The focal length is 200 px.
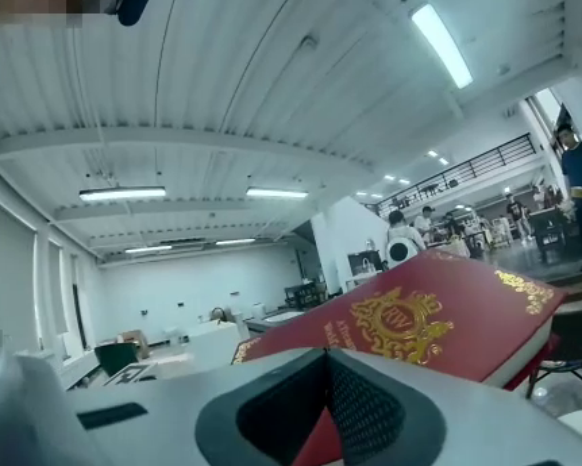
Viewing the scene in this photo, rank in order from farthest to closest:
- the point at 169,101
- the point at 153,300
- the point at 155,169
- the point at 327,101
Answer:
the point at 153,300
the point at 155,169
the point at 327,101
the point at 169,101

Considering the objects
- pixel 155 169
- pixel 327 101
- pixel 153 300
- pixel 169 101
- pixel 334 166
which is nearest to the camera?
pixel 169 101

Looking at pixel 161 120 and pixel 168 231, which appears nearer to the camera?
pixel 161 120

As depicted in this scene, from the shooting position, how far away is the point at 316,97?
1.894 meters

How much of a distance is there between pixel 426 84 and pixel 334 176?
218.5 centimetres

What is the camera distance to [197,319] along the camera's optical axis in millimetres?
4564

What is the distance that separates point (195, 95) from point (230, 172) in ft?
4.614

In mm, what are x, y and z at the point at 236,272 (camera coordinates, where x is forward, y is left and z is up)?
(5048, 1362, -962)

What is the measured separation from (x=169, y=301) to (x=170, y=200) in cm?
257.1

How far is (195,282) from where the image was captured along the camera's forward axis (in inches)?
188.12

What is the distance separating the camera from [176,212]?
3.434 metres

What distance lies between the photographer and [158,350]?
13.091 ft

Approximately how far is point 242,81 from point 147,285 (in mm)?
4780

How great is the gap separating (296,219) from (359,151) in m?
2.070

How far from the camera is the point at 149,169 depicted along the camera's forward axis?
241.5cm

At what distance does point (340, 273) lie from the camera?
424.8 cm

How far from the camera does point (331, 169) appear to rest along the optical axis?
3.442 m

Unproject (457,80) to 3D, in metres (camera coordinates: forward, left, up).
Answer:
(1.246, -1.439, 1.457)

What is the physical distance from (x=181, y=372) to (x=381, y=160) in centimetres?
466.0

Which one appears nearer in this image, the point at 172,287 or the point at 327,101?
the point at 327,101

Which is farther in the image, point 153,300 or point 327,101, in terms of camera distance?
point 153,300

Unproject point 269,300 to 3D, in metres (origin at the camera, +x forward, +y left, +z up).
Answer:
(5.044, 0.578, -1.702)

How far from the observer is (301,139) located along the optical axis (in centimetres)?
254.4
